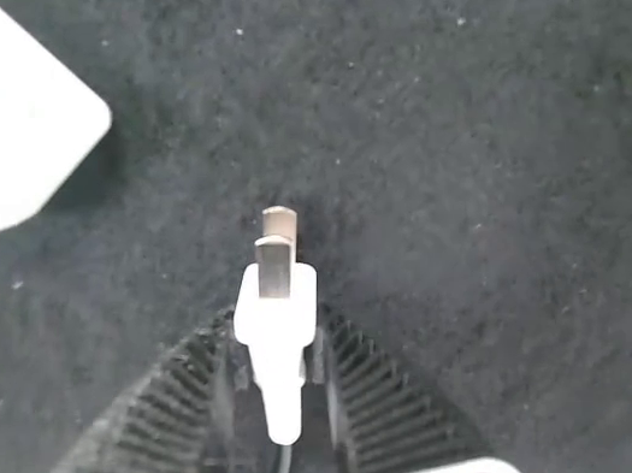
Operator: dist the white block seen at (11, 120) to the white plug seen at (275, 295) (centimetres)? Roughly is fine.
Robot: 5 cm
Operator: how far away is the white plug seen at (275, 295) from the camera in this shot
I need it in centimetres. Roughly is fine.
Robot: About 11 cm from the camera.
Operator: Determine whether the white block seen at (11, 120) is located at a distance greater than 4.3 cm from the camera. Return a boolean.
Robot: true
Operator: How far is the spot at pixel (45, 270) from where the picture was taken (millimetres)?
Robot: The depth is 113 mm.
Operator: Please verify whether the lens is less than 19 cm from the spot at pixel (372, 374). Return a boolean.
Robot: true
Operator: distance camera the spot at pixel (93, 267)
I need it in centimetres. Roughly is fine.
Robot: Roughly 11 cm.
